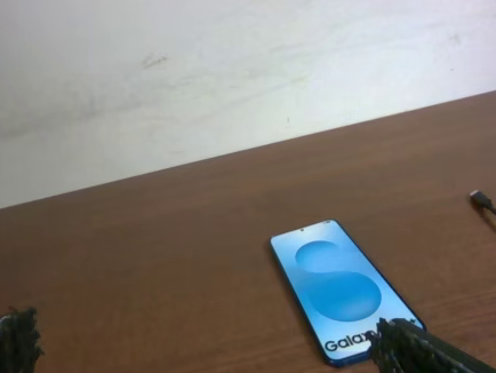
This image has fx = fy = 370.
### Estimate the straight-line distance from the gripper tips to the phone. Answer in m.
0.246

